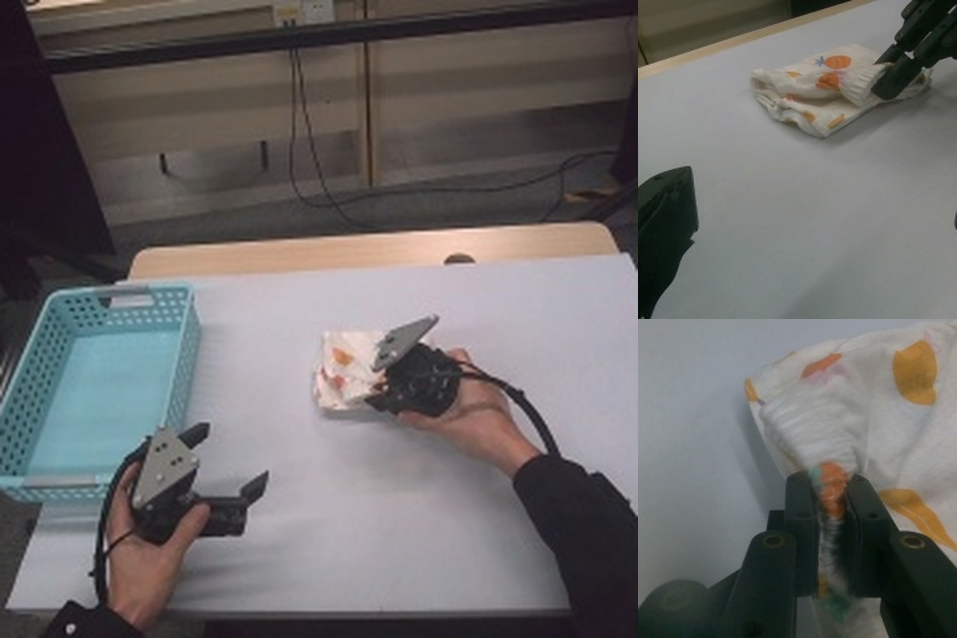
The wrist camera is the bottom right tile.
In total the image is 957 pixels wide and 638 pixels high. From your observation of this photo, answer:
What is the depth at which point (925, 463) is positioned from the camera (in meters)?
0.116

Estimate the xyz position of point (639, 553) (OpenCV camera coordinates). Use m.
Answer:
(-0.062, 0.029, 0.113)

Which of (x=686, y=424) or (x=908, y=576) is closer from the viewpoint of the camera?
(x=908, y=576)

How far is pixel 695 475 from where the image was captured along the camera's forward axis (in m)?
0.128

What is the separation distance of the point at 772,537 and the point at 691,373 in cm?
11.6

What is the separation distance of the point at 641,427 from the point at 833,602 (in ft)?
0.374

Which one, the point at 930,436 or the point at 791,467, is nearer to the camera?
the point at 791,467

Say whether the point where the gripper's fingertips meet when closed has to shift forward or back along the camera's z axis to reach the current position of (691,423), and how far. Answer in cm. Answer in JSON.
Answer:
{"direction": "forward", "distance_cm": 2.5}

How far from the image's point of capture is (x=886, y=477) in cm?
11.0

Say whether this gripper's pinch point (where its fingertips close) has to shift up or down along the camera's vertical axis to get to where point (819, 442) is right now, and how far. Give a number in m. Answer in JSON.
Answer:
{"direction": "up", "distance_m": 0.018}

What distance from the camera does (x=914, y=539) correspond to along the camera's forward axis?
0.069 metres

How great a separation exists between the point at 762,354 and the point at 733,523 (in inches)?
3.75

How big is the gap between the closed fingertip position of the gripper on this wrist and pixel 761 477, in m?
0.032

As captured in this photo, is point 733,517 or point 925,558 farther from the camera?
point 733,517

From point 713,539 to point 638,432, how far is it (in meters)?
0.062

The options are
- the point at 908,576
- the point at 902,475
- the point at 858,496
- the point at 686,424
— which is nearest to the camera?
the point at 908,576

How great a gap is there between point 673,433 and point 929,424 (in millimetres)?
115

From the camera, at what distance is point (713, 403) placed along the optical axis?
5.63 inches

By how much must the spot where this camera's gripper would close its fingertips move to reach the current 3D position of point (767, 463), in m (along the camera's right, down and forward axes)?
(-0.023, -0.013, 0.021)

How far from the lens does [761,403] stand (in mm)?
104

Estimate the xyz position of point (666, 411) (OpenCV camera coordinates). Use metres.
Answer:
(-0.063, -0.032, 0.139)

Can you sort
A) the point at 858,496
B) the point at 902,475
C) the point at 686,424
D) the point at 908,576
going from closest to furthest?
the point at 908,576, the point at 858,496, the point at 902,475, the point at 686,424

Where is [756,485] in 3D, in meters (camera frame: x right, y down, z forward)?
(-0.018, 0.003, 0.129)

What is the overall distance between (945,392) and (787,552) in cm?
10.6

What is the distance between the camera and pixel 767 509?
0.125 meters

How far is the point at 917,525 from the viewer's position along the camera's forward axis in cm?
10.2

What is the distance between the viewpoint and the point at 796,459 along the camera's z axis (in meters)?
0.095
